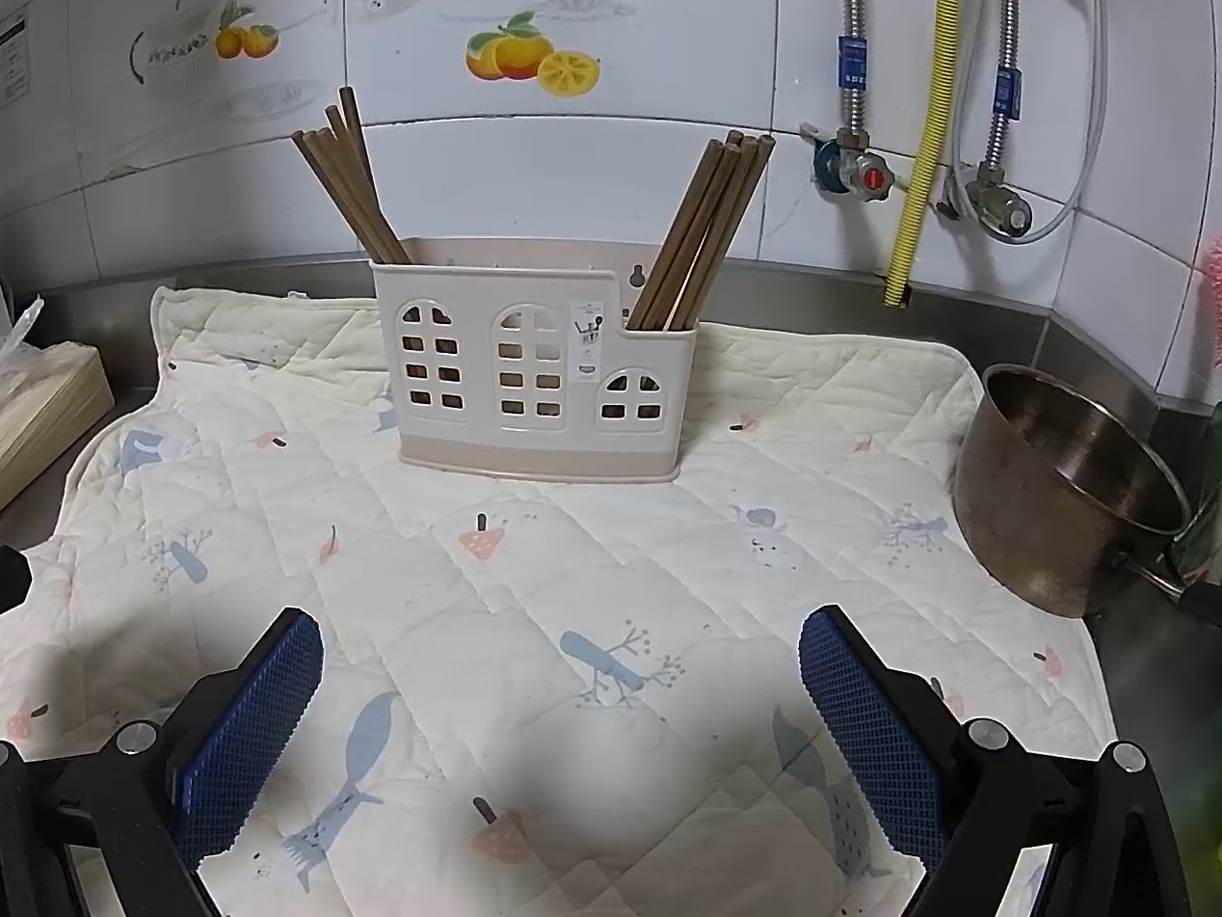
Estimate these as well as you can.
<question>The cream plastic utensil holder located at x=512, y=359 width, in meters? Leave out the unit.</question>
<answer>0.188</answer>
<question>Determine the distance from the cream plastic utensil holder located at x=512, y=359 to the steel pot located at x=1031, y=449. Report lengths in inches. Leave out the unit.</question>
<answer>12.1</answer>
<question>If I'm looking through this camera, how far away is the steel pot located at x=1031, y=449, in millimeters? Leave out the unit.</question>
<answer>251</answer>
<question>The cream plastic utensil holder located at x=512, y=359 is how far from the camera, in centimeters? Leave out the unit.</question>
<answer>34.6</answer>
